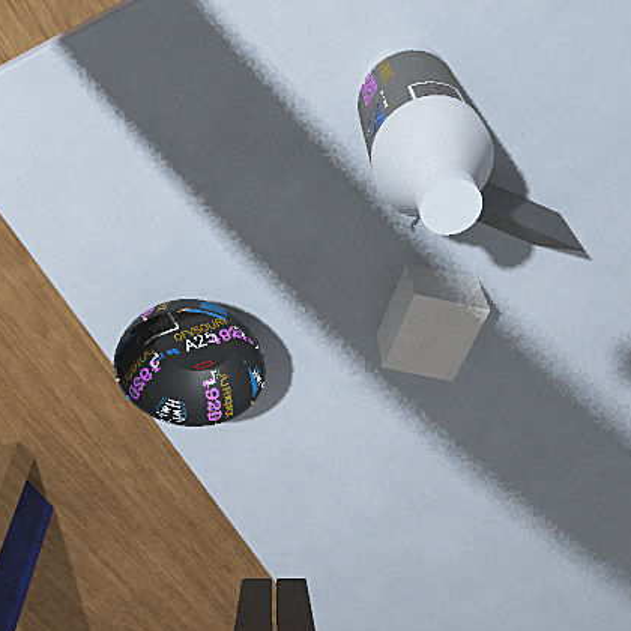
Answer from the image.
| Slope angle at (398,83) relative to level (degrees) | 90° |
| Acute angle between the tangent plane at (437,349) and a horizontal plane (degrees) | 0° |
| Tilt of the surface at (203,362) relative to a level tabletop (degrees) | 1° |
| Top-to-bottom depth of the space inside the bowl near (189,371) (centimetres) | 4.4 cm |
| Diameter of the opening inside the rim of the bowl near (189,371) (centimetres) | 11.7 cm |
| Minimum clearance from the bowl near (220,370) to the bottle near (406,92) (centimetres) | 16.0 cm |
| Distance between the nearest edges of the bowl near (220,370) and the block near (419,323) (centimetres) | 9.4 cm |
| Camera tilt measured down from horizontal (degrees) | 55° |
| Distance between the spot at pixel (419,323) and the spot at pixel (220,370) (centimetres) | 17.8 cm |
